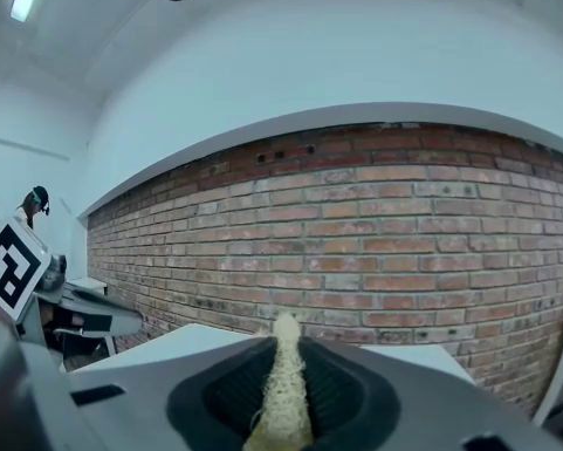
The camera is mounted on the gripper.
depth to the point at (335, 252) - 53.8 centimeters
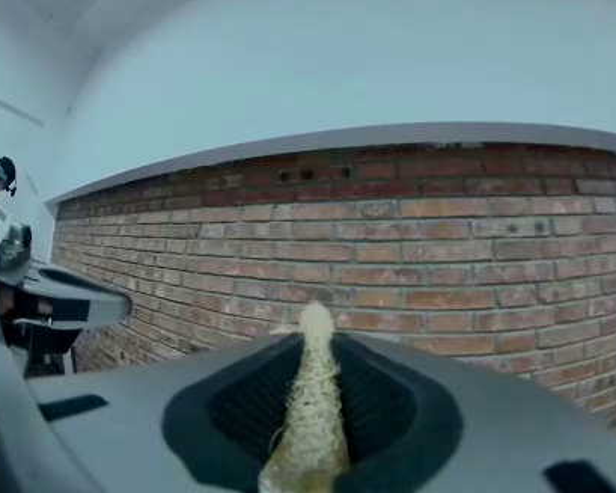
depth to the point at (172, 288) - 78.4 centimeters
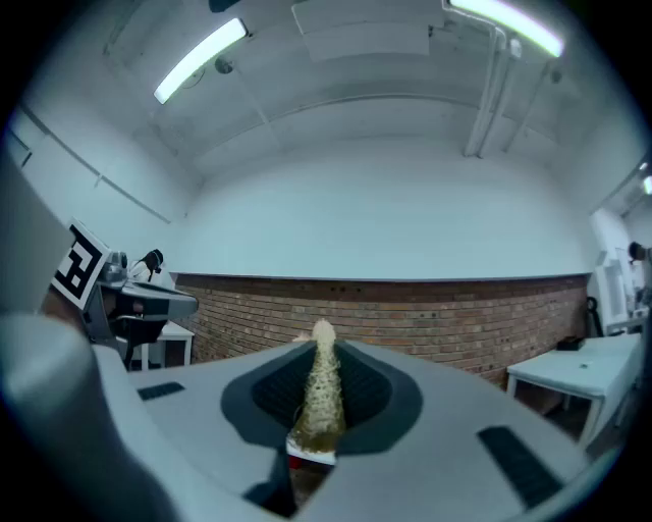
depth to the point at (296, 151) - 163.9 centimeters
